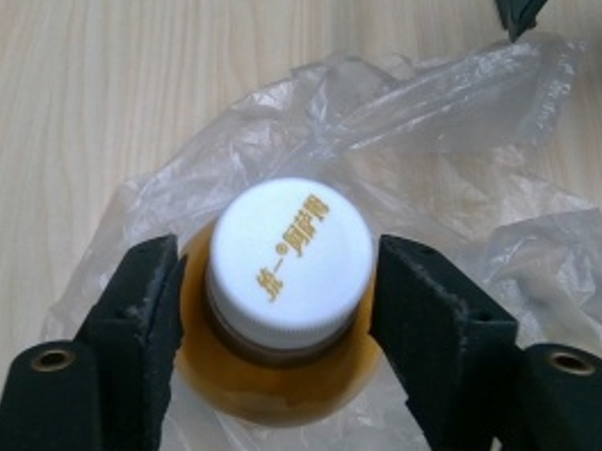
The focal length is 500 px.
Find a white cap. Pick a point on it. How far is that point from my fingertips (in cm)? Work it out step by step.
Where the fingertips would meet: pixel (277, 276), depth ≈ 11.4 cm
White cap: pixel (290, 267), depth ≈ 7.6 cm
Ahead = object depth − fingertip depth = 7.6 − 11.4 = -3.8 cm
Right of the fingertips ≈ -0.1 cm
Down from the fingertips ≈ -0.4 cm
Straight-line distance = √(ahead² + right² + down²) = √((-3.8)² + (-0.1)² + (-0.4)²) = 3.8 cm
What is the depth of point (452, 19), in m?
0.319
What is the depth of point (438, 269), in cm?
8.3
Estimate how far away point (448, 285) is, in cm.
7.7
